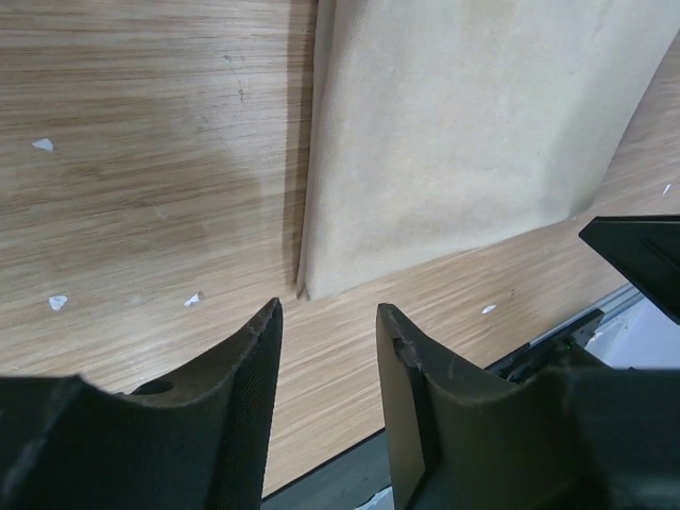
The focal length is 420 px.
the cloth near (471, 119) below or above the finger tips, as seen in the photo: Above.
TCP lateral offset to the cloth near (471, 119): Right 3 in.
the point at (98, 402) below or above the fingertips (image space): Below.
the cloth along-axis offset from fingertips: 4 in.
